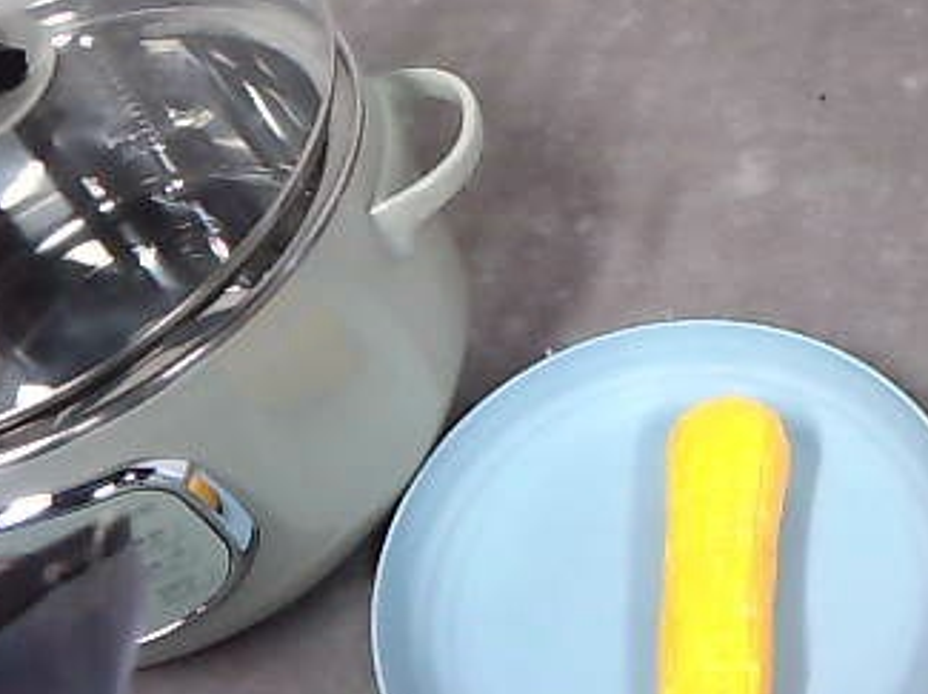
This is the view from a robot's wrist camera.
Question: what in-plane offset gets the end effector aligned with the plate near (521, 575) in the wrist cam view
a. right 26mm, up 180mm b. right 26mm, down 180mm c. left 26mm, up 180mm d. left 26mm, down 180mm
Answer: d. left 26mm, down 180mm

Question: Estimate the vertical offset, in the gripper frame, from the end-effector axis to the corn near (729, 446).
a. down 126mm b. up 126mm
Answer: a. down 126mm

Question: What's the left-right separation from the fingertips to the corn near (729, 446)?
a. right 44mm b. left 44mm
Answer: a. right 44mm

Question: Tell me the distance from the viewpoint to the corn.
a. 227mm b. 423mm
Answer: b. 423mm

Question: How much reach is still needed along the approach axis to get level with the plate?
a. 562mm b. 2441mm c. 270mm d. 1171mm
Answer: c. 270mm

